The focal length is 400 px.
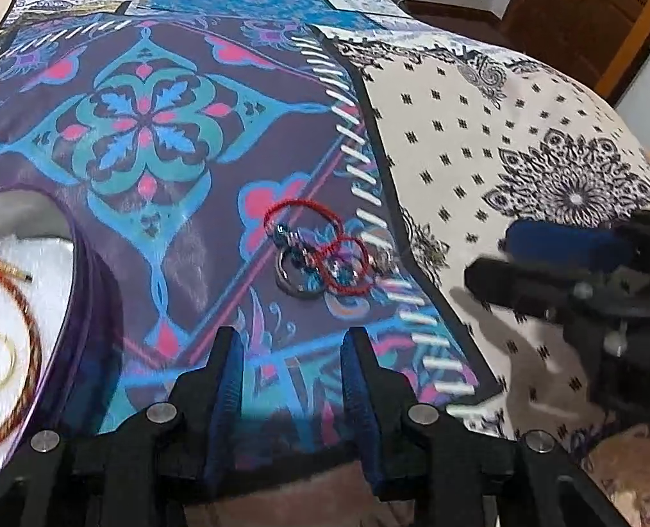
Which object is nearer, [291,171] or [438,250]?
[291,171]

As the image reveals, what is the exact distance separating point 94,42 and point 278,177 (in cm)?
13.0

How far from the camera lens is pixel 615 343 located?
0.257 ft

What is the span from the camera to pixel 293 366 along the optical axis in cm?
12.9

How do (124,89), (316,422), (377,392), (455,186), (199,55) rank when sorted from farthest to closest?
(455,186) > (199,55) > (124,89) > (316,422) > (377,392)

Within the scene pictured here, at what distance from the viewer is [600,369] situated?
0.261 feet

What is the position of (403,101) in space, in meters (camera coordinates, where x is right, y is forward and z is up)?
(0.044, 0.197, 0.086)

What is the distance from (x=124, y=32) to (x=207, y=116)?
0.287 feet

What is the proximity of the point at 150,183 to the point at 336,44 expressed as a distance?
0.144 metres

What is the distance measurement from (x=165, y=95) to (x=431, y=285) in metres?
0.142

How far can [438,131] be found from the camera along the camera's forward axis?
20.1 cm

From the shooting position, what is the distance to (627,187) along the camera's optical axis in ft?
0.572

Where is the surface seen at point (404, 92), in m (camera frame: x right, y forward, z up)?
(0.045, 0.199, 0.093)

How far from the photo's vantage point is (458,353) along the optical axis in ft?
0.461

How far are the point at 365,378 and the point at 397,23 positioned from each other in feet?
1.483

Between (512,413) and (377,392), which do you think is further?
(512,413)

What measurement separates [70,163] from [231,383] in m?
0.109

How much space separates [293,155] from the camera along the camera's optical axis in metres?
0.161

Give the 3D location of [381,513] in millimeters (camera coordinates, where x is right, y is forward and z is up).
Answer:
(19, 103, -78)

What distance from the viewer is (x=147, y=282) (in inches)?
4.97

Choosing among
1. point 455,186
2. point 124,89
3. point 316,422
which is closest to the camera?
point 316,422

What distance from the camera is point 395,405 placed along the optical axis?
0.284ft

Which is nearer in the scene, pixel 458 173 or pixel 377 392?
pixel 377 392
